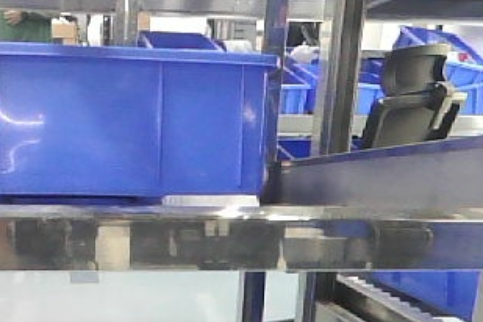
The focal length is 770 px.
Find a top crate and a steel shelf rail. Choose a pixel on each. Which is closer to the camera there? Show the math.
Top crate: at (80, 118), depth ≈ 86.9 cm
Steel shelf rail: at (64, 233), depth ≈ 49.5 cm
Depths: 49.5 < 86.9
Answer: steel shelf rail
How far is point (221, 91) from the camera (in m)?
0.884
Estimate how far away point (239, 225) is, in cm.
51.1
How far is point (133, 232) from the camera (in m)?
0.507
